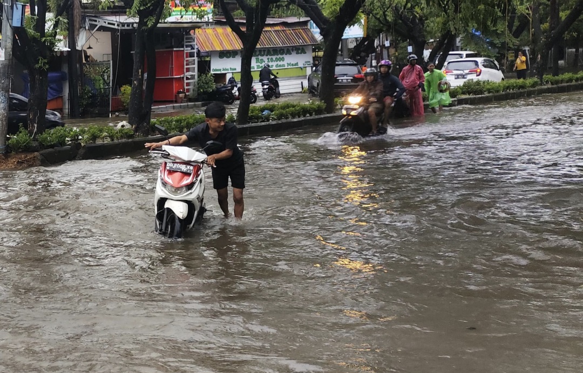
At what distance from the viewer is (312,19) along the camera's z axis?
2052 centimetres

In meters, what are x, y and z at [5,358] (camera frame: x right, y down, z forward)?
(-1.73, 1.04, 4.18)

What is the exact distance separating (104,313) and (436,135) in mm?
11154

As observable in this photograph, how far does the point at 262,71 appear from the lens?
2959cm

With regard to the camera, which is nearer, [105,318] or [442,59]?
[105,318]

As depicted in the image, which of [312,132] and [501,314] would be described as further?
[312,132]

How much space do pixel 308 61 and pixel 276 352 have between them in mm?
31646

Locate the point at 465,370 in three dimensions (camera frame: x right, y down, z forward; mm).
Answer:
(975, 1035, 3885)

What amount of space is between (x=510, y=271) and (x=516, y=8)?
2191cm

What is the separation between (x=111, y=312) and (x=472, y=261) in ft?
10.1

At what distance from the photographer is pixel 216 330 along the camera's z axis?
4.62m

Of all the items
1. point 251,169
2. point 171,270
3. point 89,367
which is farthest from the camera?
point 251,169

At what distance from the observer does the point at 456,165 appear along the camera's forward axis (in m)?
11.1

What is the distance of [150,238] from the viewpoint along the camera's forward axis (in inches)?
283

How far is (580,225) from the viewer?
7109 millimetres

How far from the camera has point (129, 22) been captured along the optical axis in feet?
75.3

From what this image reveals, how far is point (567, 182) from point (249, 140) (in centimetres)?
800

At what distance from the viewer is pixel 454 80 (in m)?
28.2

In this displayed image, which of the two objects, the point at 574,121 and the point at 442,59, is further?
the point at 442,59

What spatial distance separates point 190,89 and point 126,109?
3720mm

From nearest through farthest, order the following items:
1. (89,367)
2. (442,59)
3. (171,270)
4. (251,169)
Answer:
(89,367), (171,270), (251,169), (442,59)

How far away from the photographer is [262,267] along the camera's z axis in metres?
6.11

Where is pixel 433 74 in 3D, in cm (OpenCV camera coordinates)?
(403, -317, 1961)
